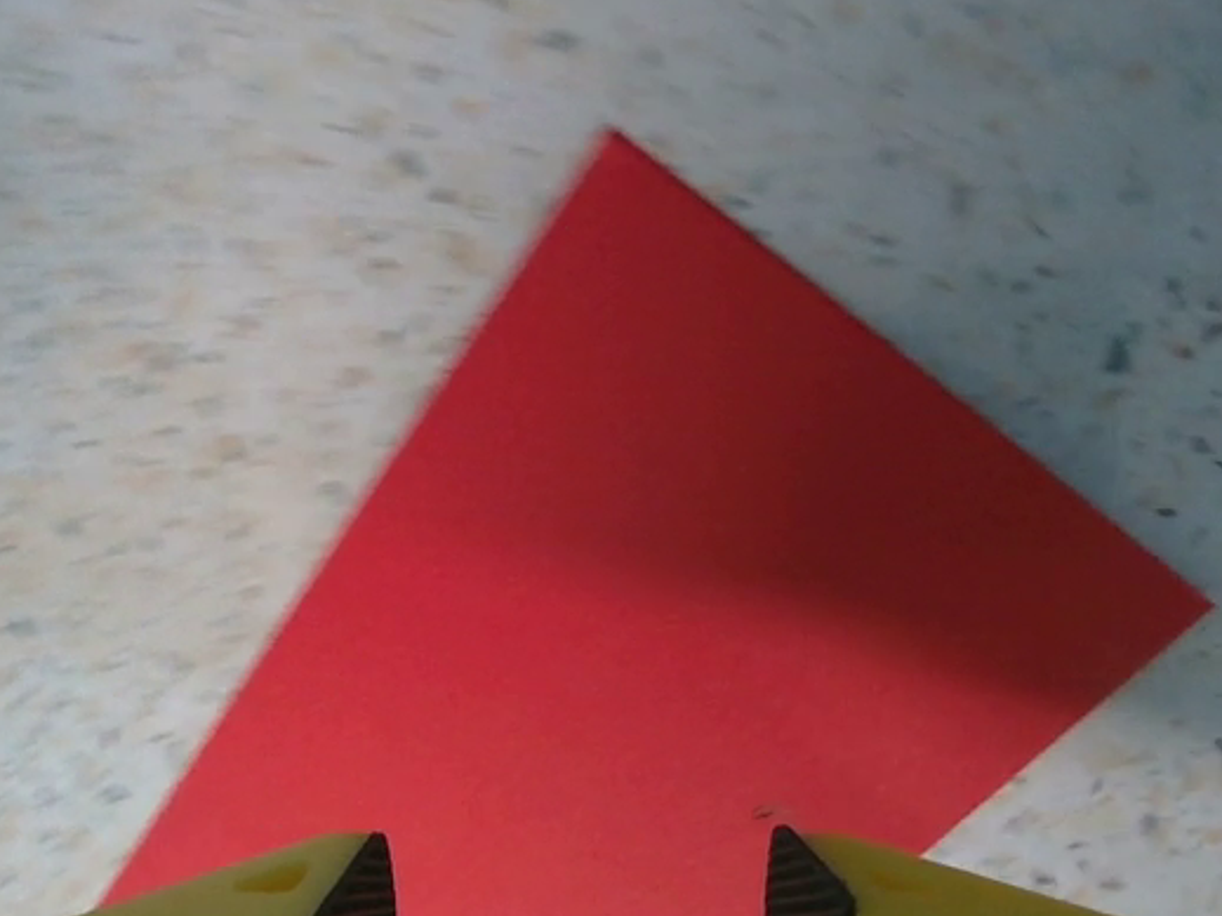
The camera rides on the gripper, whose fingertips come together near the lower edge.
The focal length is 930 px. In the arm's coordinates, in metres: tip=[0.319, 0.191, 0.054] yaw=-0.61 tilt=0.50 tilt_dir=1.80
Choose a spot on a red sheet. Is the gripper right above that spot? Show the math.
Red sheet: at (693, 575)
Where the gripper would land: (696, 739)
Error right in the image: about 0.001 m
Error up in the image: about 0.024 m
Image right, in the arm's axes = (cos(yaw), sin(yaw)) = (cos(-0.61), sin(-0.61)) = (0.820, -0.573)
Image up, in the arm's axes = (-sin(yaw), cos(yaw)) = (0.573, 0.820)
Move = error right * image right + error up * image up = 0.001 * (0.820, -0.573) + 0.024 * (0.573, 0.820) = (0.015, 0.019) m
Target = tip + move = (0.319, 0.191) + (0.015, 0.019) = (0.334, 0.210) m
Length of the move = sqrt(0.015^2 + 0.019^2) = 0.024 m
Lined up (within 0.02 m)? 0.024 >= 0.02, so no
